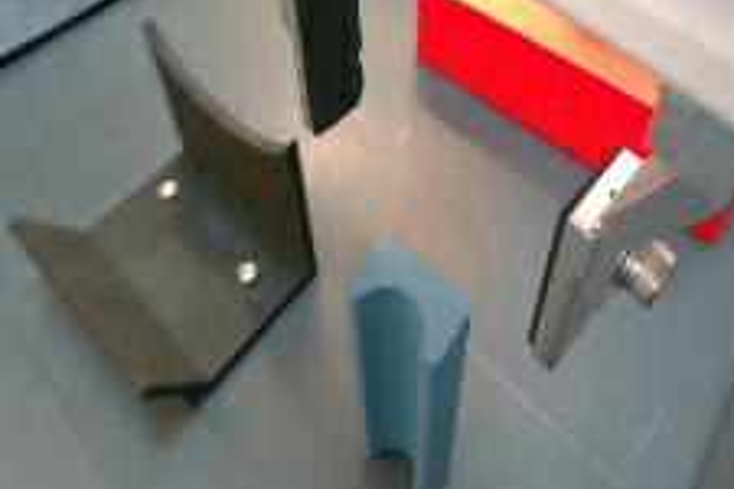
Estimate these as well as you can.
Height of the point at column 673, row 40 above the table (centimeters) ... 19.6
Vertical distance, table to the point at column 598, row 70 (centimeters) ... 5.0
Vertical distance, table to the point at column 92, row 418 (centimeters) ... 0.0
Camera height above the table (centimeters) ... 23.6
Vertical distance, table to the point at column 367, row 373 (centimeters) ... 6.2
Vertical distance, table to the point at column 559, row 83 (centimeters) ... 3.6
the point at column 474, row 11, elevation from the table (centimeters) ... 4.7
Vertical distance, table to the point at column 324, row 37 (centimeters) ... 16.0
